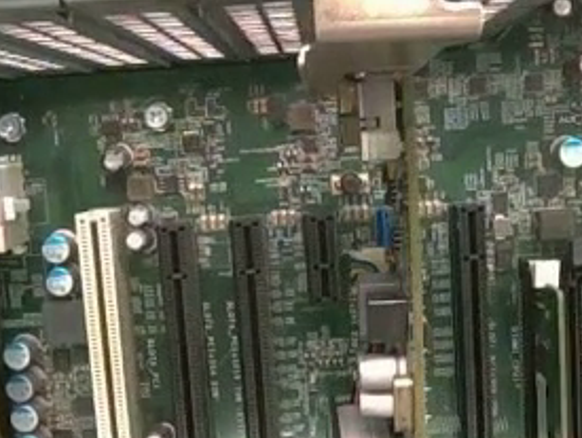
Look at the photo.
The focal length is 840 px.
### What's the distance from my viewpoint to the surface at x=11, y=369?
Roughly 9.5 in.

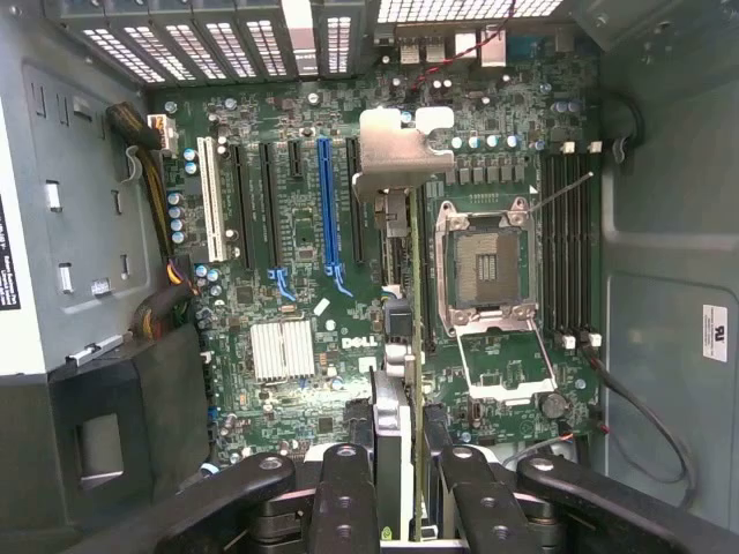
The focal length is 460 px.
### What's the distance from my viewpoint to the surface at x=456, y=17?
Roughly 11.2 in.

